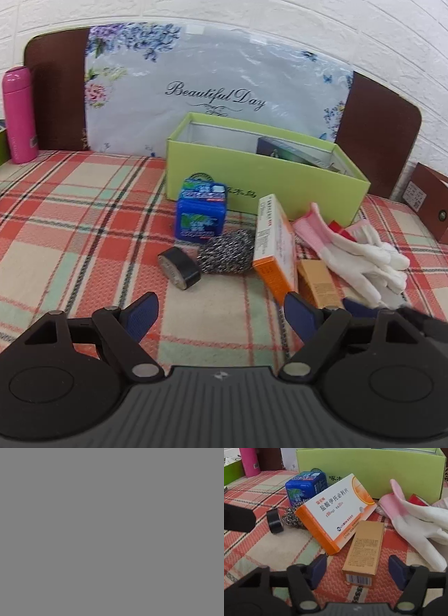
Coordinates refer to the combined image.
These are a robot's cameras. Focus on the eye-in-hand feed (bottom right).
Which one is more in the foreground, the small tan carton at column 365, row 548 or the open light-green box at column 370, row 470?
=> The small tan carton
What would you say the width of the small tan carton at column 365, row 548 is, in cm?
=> About 3.1 cm
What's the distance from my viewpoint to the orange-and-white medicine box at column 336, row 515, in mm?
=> About 196 mm
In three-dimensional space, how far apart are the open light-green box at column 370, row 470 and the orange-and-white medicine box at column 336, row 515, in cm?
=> About 11.2 cm
